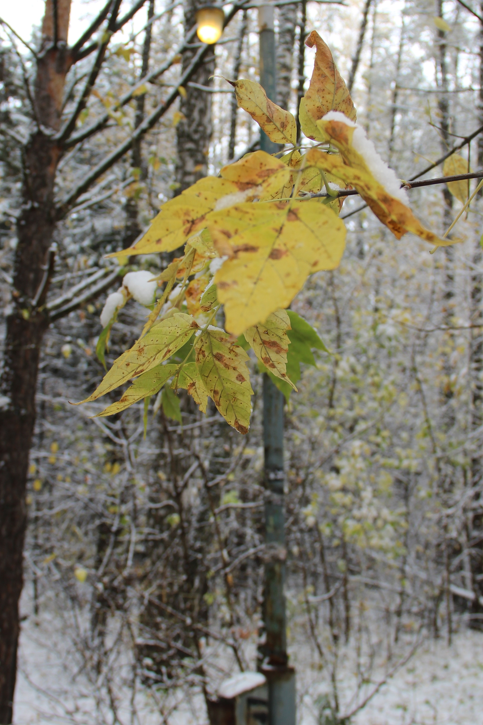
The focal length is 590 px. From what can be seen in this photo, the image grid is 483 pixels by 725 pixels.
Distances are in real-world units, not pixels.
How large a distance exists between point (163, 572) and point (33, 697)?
2.94 meters

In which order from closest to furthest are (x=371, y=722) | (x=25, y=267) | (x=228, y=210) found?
(x=228, y=210) → (x=25, y=267) → (x=371, y=722)

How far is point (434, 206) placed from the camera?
29.8 feet

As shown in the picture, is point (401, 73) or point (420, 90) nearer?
point (420, 90)

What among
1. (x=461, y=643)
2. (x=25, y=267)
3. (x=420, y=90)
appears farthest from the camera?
(x=461, y=643)

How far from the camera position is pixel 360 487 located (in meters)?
6.40

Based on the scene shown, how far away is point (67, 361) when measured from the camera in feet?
34.7

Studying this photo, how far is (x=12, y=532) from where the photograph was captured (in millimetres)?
3993

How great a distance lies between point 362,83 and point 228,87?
11.7m

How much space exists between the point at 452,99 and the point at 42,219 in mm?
7418

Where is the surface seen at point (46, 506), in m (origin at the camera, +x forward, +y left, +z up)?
(9.38, 2.97, -2.16)

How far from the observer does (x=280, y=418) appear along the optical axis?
2954 millimetres

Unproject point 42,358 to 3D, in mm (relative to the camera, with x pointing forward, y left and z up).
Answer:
(9162, 3039, 95)

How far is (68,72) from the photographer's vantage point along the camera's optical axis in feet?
11.2

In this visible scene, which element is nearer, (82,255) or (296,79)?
(82,255)

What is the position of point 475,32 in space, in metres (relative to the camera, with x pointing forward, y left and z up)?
(6.81, -2.85, 4.01)

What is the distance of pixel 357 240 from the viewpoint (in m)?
10.7

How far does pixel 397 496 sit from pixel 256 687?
7.05 meters

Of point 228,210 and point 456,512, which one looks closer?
point 228,210

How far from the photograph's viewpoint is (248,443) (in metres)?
5.74

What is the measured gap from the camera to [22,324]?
12.1 feet

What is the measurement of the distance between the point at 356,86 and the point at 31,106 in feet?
45.4

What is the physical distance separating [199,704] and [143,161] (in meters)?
6.02
